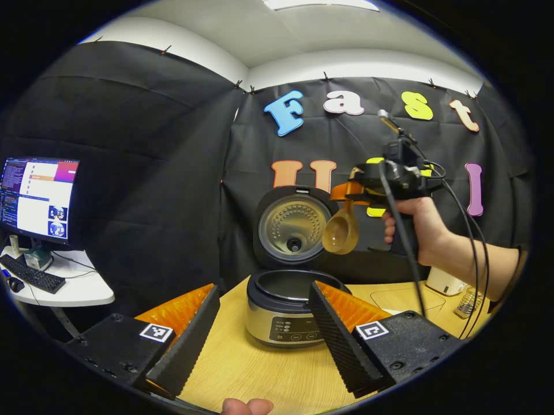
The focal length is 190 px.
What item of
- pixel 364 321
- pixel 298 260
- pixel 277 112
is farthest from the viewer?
pixel 277 112

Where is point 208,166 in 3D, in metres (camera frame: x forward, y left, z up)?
(0.904, 0.362, 0.252)

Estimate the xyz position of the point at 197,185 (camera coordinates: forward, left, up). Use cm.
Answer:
(84.8, 39.9, 12.8)

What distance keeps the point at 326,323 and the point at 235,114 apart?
1295mm

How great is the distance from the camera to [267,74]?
1451 millimetres

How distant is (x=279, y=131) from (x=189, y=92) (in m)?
0.587

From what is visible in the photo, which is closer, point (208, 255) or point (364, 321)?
point (364, 321)

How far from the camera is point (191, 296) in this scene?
108mm

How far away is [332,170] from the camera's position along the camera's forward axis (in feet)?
2.675

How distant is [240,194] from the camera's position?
0.907 m

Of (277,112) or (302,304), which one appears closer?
(302,304)

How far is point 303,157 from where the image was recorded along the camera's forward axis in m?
0.886

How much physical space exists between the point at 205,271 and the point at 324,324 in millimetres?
892

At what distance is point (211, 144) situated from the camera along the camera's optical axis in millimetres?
919

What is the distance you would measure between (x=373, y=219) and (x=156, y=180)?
0.973m

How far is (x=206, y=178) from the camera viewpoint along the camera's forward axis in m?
0.895

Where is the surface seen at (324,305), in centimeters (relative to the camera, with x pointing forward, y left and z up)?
(10.3, -3.2, -7.4)

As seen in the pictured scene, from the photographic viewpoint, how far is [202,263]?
830 millimetres

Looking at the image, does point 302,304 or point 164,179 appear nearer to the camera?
point 302,304

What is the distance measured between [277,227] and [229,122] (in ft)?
3.062

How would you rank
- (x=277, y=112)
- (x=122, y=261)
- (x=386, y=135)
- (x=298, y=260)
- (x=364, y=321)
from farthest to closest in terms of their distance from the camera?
(x=277, y=112) > (x=386, y=135) > (x=122, y=261) > (x=298, y=260) > (x=364, y=321)

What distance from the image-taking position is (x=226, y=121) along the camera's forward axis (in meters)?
1.002

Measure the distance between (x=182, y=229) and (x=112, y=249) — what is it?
1.199 ft
